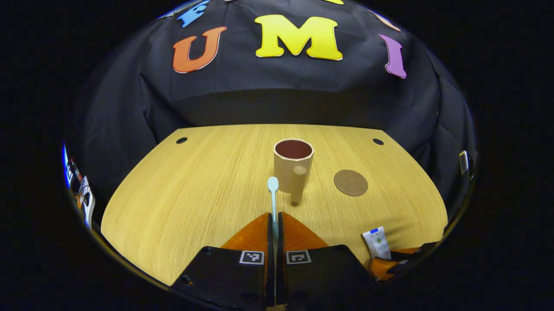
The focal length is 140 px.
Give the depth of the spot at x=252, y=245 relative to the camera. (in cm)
Roughly 8.0 centimeters.
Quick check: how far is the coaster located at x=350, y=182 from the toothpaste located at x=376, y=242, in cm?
Roughly 16.9 centimeters.
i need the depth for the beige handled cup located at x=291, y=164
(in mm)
Roughly 214 millimeters.
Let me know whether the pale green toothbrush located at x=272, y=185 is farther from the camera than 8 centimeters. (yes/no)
Yes.
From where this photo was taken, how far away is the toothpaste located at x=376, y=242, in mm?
Roughly 145 millimeters.
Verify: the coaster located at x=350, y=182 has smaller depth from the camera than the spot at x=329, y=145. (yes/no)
Yes.
